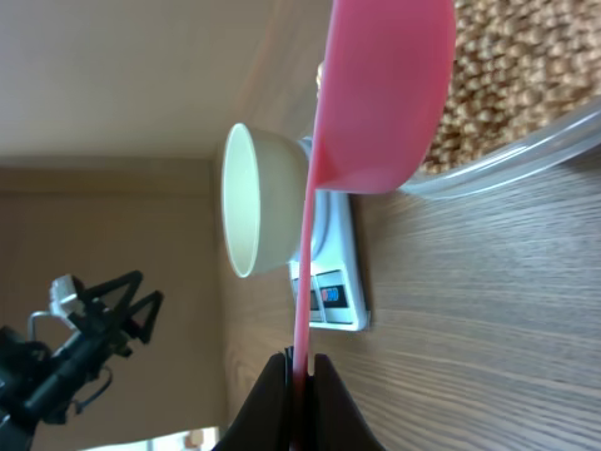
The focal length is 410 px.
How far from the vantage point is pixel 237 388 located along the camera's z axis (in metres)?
1.00

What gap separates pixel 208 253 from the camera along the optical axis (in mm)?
1220

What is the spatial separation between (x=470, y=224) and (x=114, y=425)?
1121 mm

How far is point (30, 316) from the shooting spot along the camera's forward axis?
103.4 cm

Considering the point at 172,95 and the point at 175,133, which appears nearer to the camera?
the point at 172,95

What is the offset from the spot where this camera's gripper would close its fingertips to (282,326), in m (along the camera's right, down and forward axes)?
(-0.029, 0.127, 0.558)

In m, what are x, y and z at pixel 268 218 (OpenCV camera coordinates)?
(-0.029, -0.006, 0.377)

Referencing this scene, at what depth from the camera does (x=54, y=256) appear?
107.8 centimetres

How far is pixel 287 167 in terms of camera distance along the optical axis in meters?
0.39

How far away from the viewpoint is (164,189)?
1.21 m

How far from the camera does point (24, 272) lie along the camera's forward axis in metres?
1.05

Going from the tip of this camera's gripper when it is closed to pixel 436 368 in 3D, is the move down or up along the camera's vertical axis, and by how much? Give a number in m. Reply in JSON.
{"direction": "down", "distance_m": 0.074}

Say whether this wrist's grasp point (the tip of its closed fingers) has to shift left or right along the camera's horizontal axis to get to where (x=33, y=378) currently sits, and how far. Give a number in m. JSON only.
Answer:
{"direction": "left", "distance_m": 0.332}

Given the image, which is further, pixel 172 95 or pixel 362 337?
pixel 172 95

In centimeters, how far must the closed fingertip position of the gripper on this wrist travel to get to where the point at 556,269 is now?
18.1

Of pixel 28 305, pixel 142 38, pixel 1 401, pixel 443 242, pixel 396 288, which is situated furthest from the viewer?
pixel 28 305

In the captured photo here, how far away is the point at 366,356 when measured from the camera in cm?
40.5

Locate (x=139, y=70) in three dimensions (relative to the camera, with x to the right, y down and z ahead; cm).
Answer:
(-30.3, -29.2, 76.1)

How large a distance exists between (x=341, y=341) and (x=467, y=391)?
0.19 m

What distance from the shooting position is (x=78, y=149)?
1071 mm

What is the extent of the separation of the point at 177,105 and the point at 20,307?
66.1 cm

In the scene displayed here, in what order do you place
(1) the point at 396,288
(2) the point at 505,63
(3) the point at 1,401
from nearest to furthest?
(2) the point at 505,63
(1) the point at 396,288
(3) the point at 1,401

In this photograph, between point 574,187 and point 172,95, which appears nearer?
point 574,187

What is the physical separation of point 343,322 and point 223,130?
767mm

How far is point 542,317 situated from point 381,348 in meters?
0.18

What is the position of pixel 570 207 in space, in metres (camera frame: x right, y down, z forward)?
(0.138, -0.009, 0.206)

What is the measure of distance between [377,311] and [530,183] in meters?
0.20
